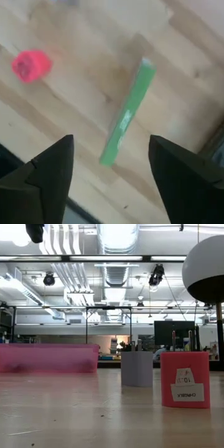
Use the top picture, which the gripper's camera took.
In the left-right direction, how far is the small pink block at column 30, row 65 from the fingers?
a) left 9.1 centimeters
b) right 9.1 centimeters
a

